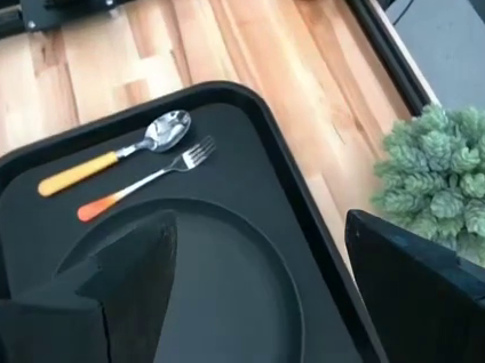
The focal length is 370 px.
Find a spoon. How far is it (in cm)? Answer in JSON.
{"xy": [167, 129], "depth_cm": 44.2}
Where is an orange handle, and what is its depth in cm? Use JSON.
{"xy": [90, 210], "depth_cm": 42.0}
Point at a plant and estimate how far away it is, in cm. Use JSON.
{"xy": [475, 192], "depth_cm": 28.8}
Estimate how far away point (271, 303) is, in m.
0.373
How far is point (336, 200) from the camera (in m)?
0.420
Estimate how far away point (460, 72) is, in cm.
148.1
